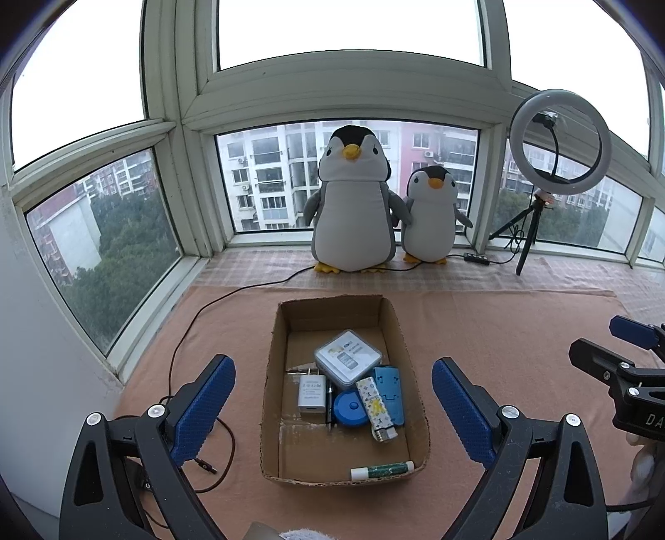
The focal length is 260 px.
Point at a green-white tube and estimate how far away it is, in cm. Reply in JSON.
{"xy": [382, 470], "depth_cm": 22.1}
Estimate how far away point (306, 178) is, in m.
0.583
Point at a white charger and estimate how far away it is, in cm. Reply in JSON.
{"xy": [312, 394], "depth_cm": 30.1}
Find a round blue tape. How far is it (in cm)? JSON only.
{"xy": [351, 408], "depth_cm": 27.9}
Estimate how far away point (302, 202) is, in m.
0.621
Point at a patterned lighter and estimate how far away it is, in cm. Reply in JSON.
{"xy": [376, 408], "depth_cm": 26.7}
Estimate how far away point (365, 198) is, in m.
0.457
